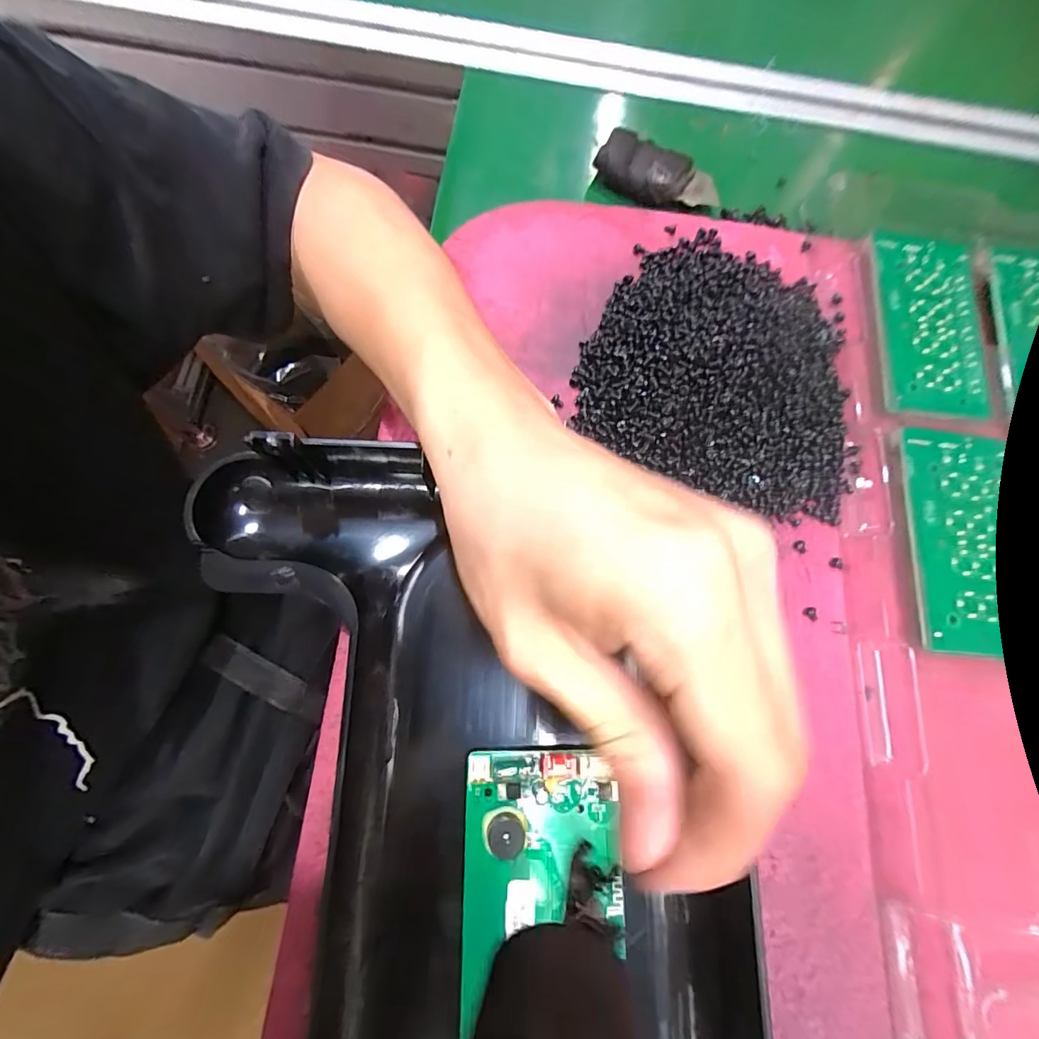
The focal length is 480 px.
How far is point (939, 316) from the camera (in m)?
0.245
